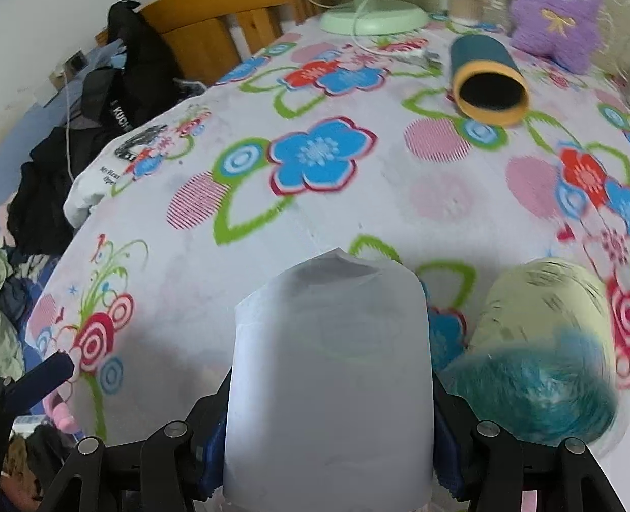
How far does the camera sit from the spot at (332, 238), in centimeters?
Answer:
Its depth is about 19.6 centimeters.
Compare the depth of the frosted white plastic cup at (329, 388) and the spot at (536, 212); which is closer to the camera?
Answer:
It's the frosted white plastic cup at (329, 388).
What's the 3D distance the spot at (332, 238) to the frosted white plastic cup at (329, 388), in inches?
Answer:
Close to 5.3 inches.
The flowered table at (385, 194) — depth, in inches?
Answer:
I'd say 8.1 inches.
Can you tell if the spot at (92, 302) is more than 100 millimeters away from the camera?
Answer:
Yes.
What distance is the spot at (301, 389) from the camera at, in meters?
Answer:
0.068 meters, roughly.
